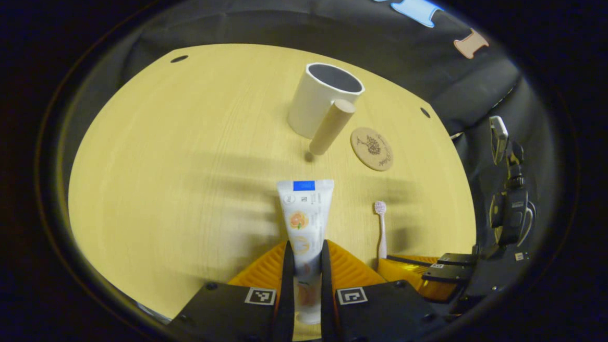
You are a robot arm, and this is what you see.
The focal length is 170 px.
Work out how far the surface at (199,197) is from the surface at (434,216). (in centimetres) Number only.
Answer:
43.0
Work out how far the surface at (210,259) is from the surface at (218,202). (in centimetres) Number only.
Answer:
7.8
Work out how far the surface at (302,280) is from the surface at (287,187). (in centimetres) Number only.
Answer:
9.2
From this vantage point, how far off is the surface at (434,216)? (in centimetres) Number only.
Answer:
27.0
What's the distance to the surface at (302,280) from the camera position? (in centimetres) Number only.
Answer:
11.0
